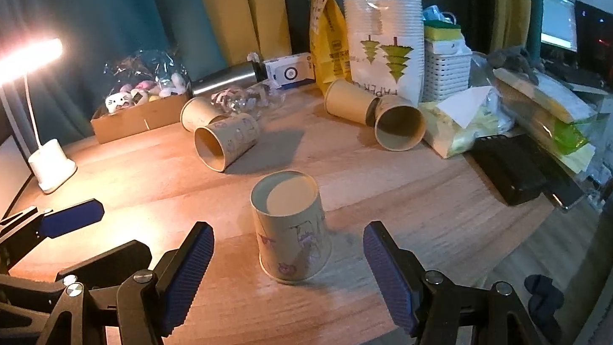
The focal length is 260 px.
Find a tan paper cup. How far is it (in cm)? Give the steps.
Pixel: (293, 237)
Edges: (257, 234), (324, 218)
Apparent span = √((324 − 257)² + (234 − 218)²) = 69 px
True span ≈ 5.5 cm
Distance = focal length × true span / apparent span = 260 × 5.5 / 69 = 20.7 cm
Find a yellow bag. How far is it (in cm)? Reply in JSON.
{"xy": [328, 39], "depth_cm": 48.2}
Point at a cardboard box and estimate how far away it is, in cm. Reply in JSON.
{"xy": [164, 112], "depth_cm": 53.4}
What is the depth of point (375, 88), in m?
0.422
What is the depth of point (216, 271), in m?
0.236
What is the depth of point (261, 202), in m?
0.198
